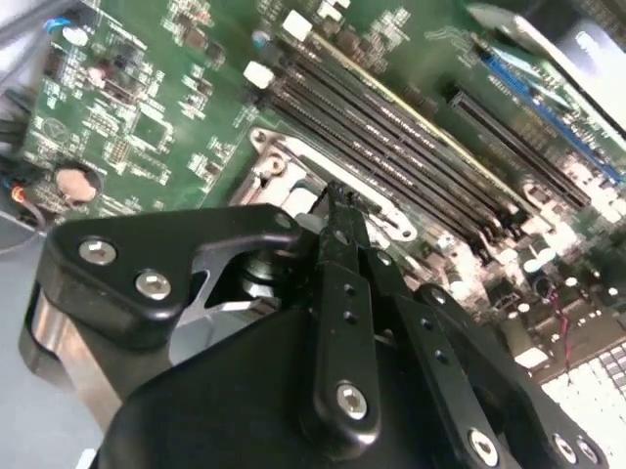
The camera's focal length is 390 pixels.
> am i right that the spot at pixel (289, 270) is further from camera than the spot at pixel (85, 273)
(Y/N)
Y.
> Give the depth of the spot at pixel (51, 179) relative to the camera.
0.21 m.
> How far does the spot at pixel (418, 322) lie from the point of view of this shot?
0.09 m.
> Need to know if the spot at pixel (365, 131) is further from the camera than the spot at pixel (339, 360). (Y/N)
Y.
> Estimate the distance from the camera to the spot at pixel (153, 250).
0.08 m.
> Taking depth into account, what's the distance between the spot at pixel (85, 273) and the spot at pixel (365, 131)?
0.14 m.
